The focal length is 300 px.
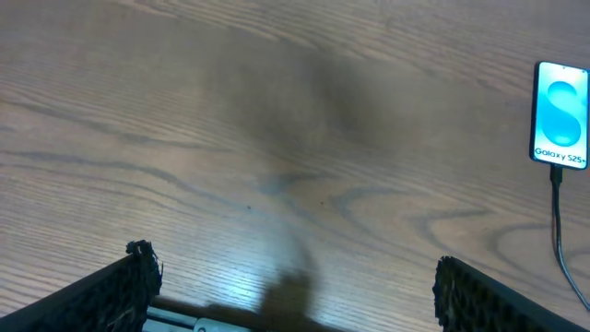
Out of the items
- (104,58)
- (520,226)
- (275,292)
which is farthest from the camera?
(104,58)

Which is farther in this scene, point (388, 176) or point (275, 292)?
point (388, 176)

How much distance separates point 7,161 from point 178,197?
233 millimetres

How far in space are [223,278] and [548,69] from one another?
55.4 cm

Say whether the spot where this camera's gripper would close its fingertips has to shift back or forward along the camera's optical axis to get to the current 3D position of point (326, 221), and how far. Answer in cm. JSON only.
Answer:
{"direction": "forward", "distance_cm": 29.6}

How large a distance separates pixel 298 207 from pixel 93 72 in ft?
1.146

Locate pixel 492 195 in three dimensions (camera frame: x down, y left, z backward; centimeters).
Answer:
(4.1, -26.7, -40.6)

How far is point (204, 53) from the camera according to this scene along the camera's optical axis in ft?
1.429

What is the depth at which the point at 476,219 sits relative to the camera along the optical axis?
39.8 cm

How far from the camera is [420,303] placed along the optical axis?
0.374 m

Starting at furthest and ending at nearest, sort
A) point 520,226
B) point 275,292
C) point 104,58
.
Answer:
point 104,58 > point 520,226 > point 275,292

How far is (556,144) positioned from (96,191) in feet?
2.081

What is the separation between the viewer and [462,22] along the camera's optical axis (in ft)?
1.513

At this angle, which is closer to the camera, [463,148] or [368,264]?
[368,264]

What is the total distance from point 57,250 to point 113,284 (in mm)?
394

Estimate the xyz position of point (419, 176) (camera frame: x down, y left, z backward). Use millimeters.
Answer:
(14, -168, -408)

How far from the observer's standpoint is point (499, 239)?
1.290ft

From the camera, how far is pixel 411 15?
0.461m

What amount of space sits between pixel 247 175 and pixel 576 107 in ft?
1.592

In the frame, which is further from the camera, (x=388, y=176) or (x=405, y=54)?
(x=405, y=54)

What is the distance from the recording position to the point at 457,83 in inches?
17.29

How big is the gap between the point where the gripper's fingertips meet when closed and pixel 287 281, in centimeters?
30.0

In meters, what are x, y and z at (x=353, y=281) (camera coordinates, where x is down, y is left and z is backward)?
(0.146, -0.071, -0.377)

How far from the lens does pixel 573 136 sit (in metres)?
0.422

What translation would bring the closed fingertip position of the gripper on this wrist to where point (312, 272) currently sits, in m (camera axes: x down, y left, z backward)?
(0.100, -0.021, -0.282)

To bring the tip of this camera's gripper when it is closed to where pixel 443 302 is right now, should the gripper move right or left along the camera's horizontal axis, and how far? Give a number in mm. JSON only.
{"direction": "right", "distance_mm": 47}

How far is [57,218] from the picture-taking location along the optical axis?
38.0 cm
